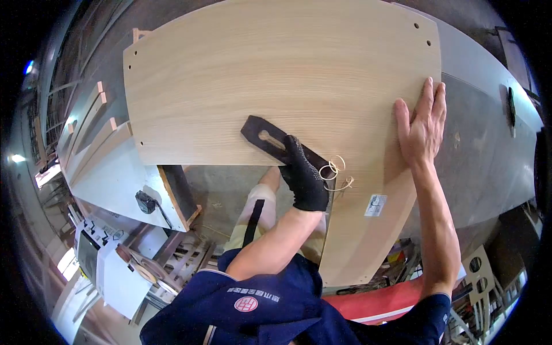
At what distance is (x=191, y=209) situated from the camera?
0.532 metres

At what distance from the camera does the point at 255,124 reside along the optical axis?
29.6cm

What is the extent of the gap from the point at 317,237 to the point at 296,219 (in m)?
0.334

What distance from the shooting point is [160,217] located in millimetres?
490

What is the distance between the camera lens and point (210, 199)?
145.7 centimetres

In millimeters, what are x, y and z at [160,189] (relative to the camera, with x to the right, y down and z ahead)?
(-340, 49, 434)

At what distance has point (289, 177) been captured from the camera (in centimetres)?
31.8

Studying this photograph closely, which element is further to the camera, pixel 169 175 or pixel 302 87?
pixel 169 175

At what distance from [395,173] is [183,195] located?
1.870 ft

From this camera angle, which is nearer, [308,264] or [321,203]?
[321,203]

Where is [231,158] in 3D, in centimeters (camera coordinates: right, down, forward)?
(-9.1, -2.8, 33.9)

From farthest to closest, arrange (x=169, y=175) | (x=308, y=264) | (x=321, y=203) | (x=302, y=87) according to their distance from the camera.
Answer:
(x=308, y=264)
(x=169, y=175)
(x=321, y=203)
(x=302, y=87)

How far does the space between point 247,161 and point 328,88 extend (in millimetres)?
199

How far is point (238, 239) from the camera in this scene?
1.738 feet

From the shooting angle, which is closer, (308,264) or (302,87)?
(302,87)

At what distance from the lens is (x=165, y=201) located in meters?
0.453

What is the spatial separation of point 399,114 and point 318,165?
17.5 centimetres

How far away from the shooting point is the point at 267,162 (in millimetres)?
330

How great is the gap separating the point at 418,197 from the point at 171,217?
0.653 metres

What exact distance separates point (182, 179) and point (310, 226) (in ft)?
1.319

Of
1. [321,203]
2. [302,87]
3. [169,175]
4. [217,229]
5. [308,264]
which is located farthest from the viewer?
[217,229]

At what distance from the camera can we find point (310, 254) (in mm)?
535

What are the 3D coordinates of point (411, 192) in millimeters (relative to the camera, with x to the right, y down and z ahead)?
(308, 47, 324)
